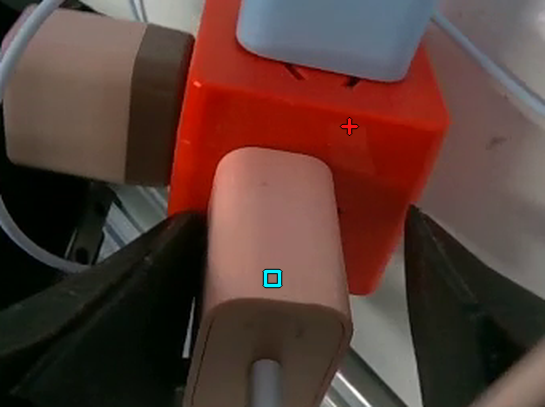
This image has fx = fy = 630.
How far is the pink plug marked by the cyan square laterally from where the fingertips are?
Left by 0.3 cm
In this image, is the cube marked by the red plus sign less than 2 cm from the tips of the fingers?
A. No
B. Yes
A
